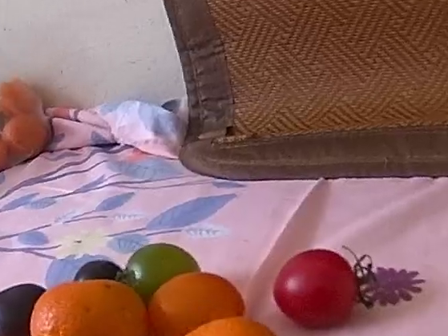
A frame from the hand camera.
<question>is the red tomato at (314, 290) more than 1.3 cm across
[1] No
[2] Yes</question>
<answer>2</answer>
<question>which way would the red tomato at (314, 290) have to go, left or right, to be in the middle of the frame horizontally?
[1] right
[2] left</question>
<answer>2</answer>
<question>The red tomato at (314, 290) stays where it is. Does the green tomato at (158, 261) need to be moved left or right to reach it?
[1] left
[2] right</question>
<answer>2</answer>
